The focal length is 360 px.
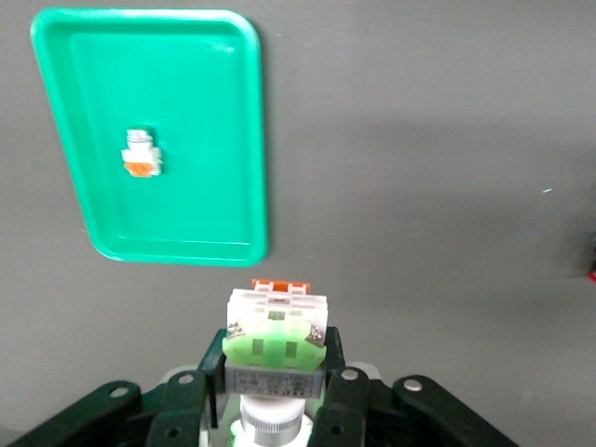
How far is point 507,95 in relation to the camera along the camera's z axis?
0.43 metres

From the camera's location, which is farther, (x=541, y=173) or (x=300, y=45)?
(x=541, y=173)

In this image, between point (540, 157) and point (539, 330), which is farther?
point (539, 330)

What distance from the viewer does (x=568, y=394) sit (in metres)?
0.64

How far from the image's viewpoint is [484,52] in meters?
0.41

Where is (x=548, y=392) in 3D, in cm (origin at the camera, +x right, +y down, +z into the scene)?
(44.5, 29.6, 64.1)

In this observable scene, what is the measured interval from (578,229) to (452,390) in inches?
13.98

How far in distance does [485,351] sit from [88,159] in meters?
0.69

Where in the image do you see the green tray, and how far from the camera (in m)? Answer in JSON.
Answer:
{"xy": [215, 140], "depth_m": 0.480}

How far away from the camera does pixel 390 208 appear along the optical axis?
0.51m

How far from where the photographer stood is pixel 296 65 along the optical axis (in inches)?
17.02

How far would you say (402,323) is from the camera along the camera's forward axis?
59.7 cm

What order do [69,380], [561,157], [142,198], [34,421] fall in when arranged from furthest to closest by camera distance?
[34,421] → [69,380] → [142,198] → [561,157]

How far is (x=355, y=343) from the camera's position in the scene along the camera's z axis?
0.63 m

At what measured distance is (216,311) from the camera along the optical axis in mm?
617

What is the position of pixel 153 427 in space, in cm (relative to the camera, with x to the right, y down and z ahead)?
(-3.7, 5.0, 8.9)

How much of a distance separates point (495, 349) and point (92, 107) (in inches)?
28.36

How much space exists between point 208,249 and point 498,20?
46.9 cm
